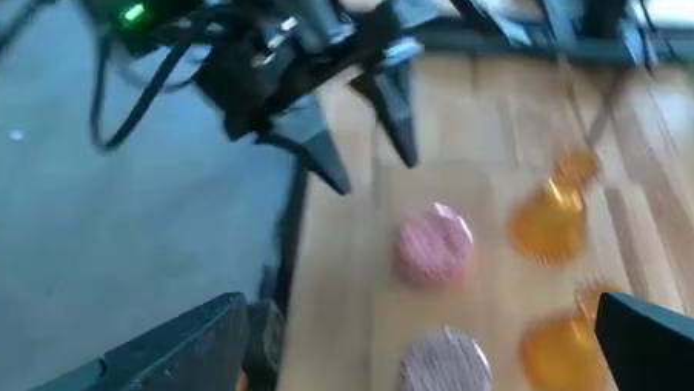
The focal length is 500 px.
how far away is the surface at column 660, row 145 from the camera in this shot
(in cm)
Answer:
about 55.9 centimetres
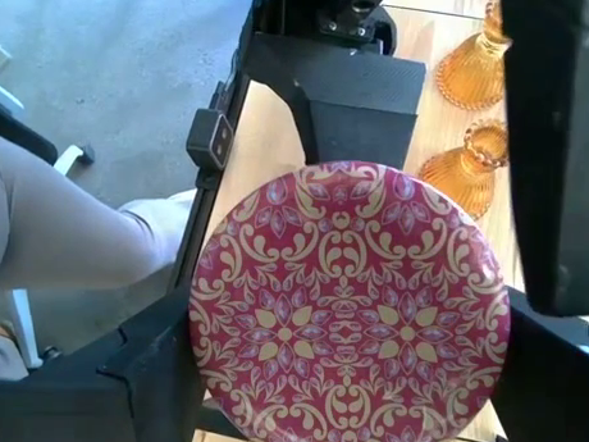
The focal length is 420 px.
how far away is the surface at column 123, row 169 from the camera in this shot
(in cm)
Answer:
about 136.7 centimetres
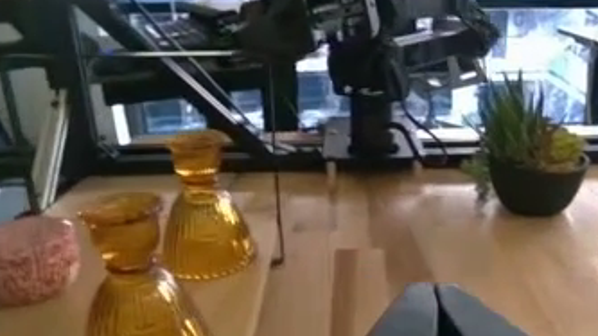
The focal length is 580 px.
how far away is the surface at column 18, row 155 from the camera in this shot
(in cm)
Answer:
about 80.3 centimetres
